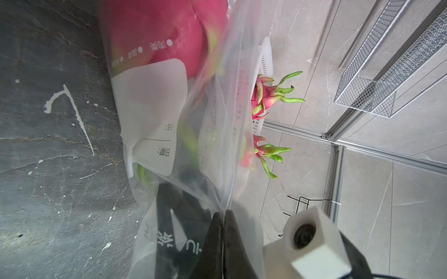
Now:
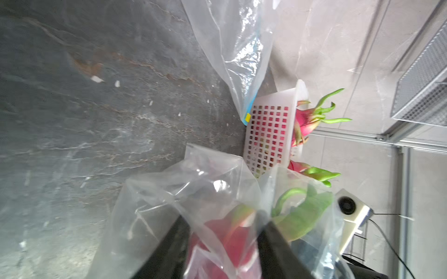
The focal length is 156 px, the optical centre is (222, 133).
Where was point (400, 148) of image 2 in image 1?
[337, 147]
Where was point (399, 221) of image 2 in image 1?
[330, 206]
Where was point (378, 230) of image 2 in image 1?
hidden
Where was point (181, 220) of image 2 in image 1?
on the gripper
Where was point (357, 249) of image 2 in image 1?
hidden
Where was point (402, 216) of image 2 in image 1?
[333, 201]
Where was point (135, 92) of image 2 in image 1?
out of view
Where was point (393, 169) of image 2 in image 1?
[331, 163]
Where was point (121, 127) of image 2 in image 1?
out of view
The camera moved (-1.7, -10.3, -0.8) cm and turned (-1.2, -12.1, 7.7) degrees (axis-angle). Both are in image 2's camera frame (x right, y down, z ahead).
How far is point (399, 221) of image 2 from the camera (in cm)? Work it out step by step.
In image 1: (330, 206)
Lens distortion: small, but non-square pixels can throw off triangulation
Estimated depth ≈ 61.0 cm
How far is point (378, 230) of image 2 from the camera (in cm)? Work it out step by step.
In image 1: hidden, so can't triangulate
Estimated depth ≈ 64.3 cm
